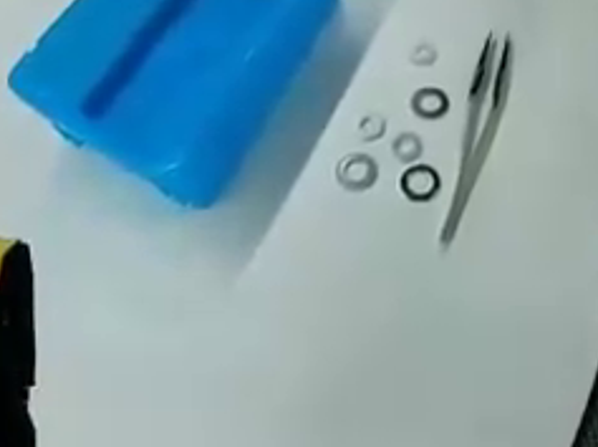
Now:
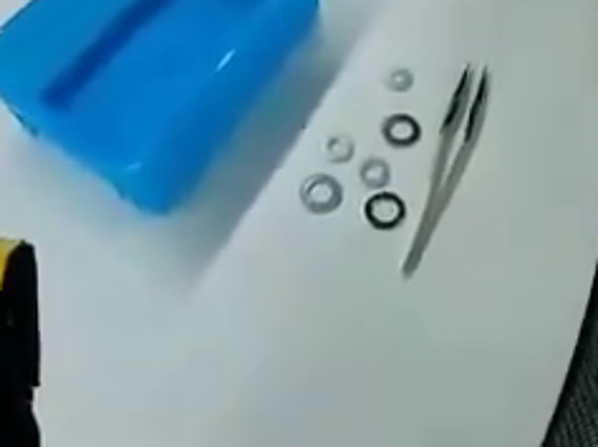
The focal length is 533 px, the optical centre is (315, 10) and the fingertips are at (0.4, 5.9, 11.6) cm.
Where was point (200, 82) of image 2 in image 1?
[230, 75]
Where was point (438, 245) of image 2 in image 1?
[473, 212]
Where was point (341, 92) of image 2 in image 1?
[368, 71]
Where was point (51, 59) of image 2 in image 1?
[87, 70]
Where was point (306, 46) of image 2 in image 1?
[330, 30]
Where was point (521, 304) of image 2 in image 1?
[558, 264]
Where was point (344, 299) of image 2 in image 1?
[384, 274]
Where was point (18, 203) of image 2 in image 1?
[60, 213]
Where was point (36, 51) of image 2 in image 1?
[72, 64]
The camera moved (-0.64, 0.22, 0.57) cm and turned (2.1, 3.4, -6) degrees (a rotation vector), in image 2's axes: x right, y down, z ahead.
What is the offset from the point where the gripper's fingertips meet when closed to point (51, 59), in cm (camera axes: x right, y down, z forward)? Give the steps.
Same point in image 1: (87, 70)
Lens distortion: too large to triangulate
Estimated depth ≈ 27.0 cm
Right of the camera ≈ -14.7 cm
Down from the camera ≈ 2.7 cm
From the fingertips = (right, down, depth) − fingertips = (-14.7, 2.7, 27.0) − (0.4, 5.9, 11.6) = (-15.1, -3.2, 15.4) cm
Between the fingers? no
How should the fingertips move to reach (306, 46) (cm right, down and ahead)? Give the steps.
Same point in image 1: (330, 30)
Lens distortion: small
With the camera's turn undone = (330, 30) rotated by (-2.1, -3.4, 6) degrees = (295, 49)
Shift in x = 295 − 306 = -11 px
Pixels from centre = 295 − 315 = -20 px
Depth = (focal length × move right − pixels from centre × move ahead) / shift = (533 × (-0.64) − (-20) × 0.57) / (-11) = (-341.12 − (-11.4)) / (-11) = -329.72 / (-11) = 30.0 cm
Right of the camera = (x − centre x) × depth / focal length = (306 − 315) × 30.0 / 533 = -0.5 cm
Down from the camera = (y − centre y) × depth / focal length = (46 − 10) × 30.0 / 533 = 2.0 cm
From the fingertips = (right, down, depth) − fingertips = (-0.5, 2.0, 30.0) − (0.4, 5.9, 11.6) = (-0.9, -3.9, 18.4) cm
Between the fingers? no
